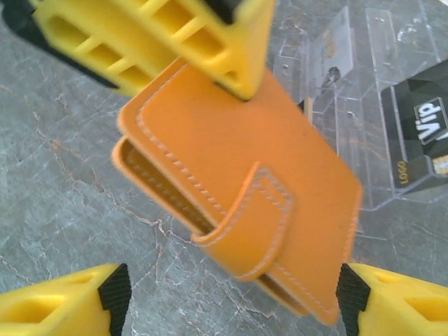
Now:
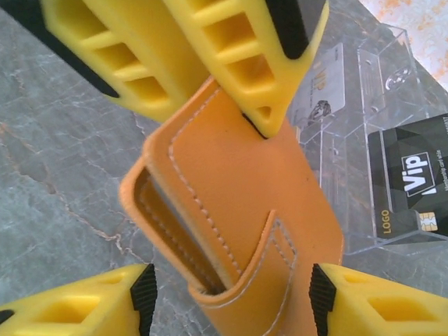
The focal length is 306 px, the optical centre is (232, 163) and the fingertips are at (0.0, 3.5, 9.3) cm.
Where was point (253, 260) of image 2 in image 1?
[236, 203]
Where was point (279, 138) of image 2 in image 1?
[263, 99]
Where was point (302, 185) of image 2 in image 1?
[298, 140]
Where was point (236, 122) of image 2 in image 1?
[208, 89]
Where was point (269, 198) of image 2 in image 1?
[253, 151]
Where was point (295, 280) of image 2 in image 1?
[291, 222]
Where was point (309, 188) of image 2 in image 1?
[308, 143]
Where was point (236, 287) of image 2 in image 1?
[221, 225]
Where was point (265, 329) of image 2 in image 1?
[258, 261]
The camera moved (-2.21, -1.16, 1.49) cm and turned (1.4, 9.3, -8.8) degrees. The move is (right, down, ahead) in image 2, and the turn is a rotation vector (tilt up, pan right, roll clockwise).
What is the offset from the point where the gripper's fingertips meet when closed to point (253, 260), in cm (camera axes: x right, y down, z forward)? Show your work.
Same point in image 1: (236, 203)
Lens distortion: small
Without the rotation = (236, 203) rotated by (-1.4, -9.3, 8.8) degrees = (179, 207)
Disparity in x = 179 − 253 = -74 px
Pixels from centre = 179 − 232 = -53 px
Depth = (focal length × move right − pixels from centre × move ahead) / disparity = (306 × (-2.21) − (-53) × 1.49) / (-74) = (-676.26 − (-78.97)) / (-74) = -597.29 / (-74) = 8.1 cm
Right of the camera = (x − centre x) × depth / focal length = (253 − 232) × 8.1 / 306 = 0.6 cm
Down from the camera = (y − centre y) × depth / focal length = (260 − 163) × 8.1 / 306 = 2.6 cm
Offset = (right, down, depth) − fingertips = (0.6, 2.6, 8.1) − (0.0, 3.5, 9.3) = (0.6, -0.9, -1.2) cm
Would closing now pinch that exact spot? maybe
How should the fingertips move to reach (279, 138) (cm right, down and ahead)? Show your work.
Same point in image 1: (263, 99)
Lens distortion: small
Without the rotation = (263, 99) rotated by (-1.4, -9.3, 8.8) degrees = (222, 109)
Disparity in x = 222 − 279 = -57 px
Pixels from centre = 222 − 232 = -10 px
Depth = (focal length × move right − pixels from centre × move ahead) / disparity = (306 × (-2.21) − (-10) × 1.49) / (-57) = (-676.26 − (-14.9)) / (-57) = -661.36 / (-57) = 11.6 cm
Right of the camera = (x − centre x) × depth / focal length = (279 − 232) × 11.6 / 306 = 1.8 cm
Down from the camera = (y − centre y) × depth / focal length = (138 − 163) × 11.6 / 306 = -0.9 cm
Offset = (right, down, depth) − fingertips = (1.8, -0.9, 11.6) − (0.0, 3.5, 9.3) = (1.8, -4.4, 2.3) cm
Would closing now pinch that exact spot? no
